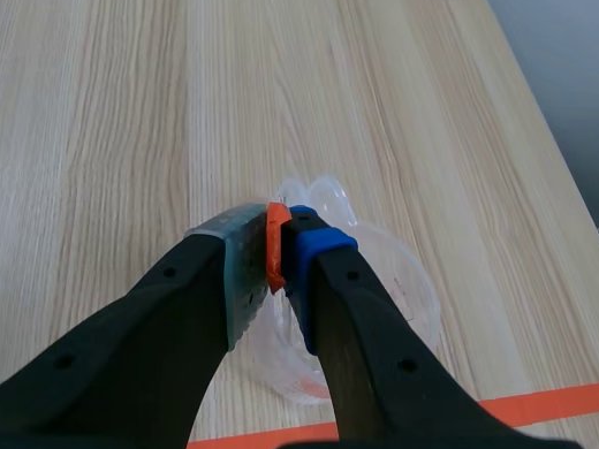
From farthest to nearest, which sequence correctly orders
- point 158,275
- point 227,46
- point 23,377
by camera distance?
1. point 227,46
2. point 158,275
3. point 23,377

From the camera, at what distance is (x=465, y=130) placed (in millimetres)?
448

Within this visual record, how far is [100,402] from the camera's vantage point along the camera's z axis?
0.209ft

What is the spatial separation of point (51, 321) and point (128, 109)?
16.3 cm

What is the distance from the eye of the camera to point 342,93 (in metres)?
0.419

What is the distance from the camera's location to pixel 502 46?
547mm

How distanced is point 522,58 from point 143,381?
799mm

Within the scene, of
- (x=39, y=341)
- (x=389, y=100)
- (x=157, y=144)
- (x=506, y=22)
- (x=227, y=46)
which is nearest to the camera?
(x=39, y=341)

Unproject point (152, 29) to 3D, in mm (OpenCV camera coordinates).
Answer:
(-126, -167, 385)

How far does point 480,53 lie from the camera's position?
52.3cm

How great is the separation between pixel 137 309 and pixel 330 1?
0.481 m

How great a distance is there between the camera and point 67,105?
12.85 inches

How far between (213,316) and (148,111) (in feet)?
0.929

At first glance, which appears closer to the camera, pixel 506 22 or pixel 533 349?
pixel 533 349

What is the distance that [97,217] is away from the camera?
0.296 m

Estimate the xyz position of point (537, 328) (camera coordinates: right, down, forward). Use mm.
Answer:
(195, 85, 361)

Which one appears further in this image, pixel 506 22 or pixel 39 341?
pixel 506 22

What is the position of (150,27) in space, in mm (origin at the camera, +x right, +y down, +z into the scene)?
(-127, -169, 384)

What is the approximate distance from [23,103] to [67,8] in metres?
0.104

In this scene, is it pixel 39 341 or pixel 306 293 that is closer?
pixel 306 293

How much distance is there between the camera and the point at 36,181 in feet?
0.967

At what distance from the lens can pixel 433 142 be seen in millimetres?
426

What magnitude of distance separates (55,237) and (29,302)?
4.2cm
